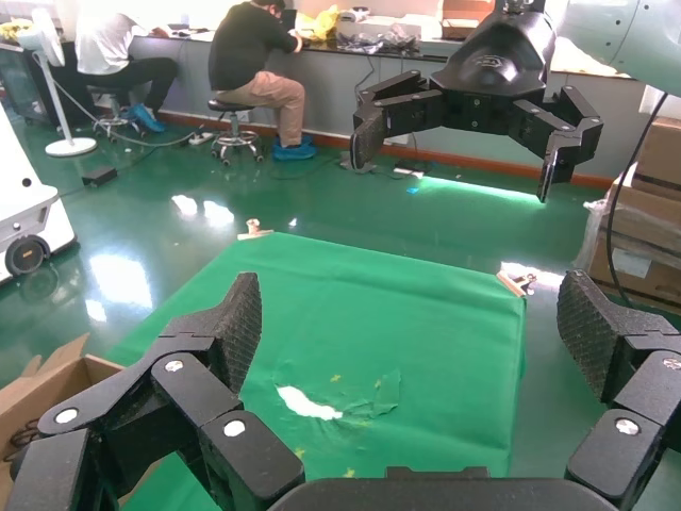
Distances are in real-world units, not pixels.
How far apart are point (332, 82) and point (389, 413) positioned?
10.051ft

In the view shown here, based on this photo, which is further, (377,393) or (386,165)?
(386,165)

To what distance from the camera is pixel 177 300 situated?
812 mm

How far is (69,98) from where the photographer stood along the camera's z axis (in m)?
3.50

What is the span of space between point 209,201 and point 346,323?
2.27m

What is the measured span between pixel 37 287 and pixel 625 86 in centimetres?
307.0

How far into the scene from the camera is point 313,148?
136.73 inches

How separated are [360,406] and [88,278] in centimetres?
196.0

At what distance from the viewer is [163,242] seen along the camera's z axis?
2.46 metres

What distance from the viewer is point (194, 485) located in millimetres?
530

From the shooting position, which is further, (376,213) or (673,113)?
(376,213)

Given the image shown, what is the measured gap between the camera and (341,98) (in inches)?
131.78

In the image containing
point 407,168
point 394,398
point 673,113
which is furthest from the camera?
point 407,168

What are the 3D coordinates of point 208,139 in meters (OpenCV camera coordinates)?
(-1.016, -0.896, 3.703)

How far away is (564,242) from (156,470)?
2324mm

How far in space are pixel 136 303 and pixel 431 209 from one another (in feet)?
5.35

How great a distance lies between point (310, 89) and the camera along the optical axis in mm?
3414

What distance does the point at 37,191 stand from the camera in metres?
2.19

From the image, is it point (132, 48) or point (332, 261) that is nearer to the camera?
point (332, 261)

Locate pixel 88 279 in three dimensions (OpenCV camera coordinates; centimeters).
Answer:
(-112.6, 10.9, 218.3)

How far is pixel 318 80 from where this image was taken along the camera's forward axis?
3349 mm

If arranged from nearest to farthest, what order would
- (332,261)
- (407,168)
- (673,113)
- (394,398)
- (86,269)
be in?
1. (394,398)
2. (332,261)
3. (673,113)
4. (86,269)
5. (407,168)

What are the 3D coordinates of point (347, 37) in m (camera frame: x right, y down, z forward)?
(0.054, -1.494, 3.192)
